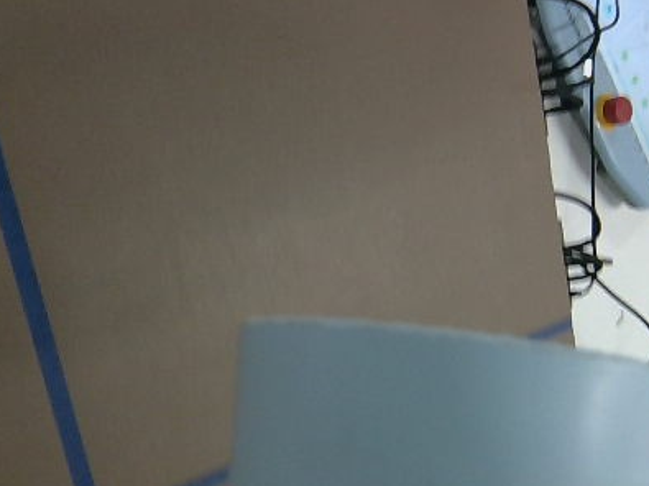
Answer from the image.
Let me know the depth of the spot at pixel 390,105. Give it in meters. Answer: Seen from the camera, the spot at pixel 390,105 lies at a depth of 0.504m.
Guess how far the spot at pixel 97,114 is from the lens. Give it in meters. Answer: The spot at pixel 97,114 has a depth from the camera of 0.394m.
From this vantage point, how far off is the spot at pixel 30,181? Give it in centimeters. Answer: The spot at pixel 30,181 is at a depth of 37.5cm.
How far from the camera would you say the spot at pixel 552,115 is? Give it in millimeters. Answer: From the viewpoint of this photo, the spot at pixel 552,115 is 728mm away.
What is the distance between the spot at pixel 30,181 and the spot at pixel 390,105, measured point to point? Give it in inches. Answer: Measured in 3D, the distance from the spot at pixel 30,181 to the spot at pixel 390,105 is 9.2in.
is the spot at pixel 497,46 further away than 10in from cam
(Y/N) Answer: Y.
